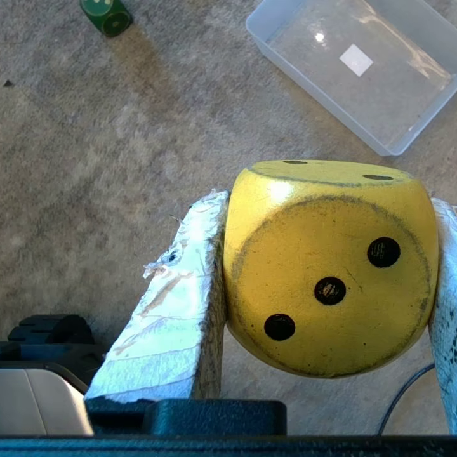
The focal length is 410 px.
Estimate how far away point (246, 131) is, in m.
0.595
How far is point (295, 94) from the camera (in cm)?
59.5
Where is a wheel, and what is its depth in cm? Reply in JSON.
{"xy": [59, 327], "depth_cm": 51.1}
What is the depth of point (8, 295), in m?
0.601
